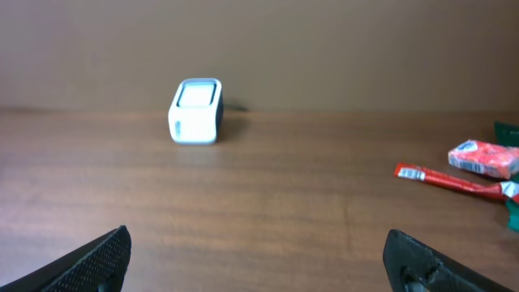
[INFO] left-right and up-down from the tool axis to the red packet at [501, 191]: Right 11.8 inches; down 4.5 inches
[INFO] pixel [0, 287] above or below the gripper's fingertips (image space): Below
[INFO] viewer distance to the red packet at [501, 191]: 12.7 inches
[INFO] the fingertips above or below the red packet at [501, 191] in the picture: Below
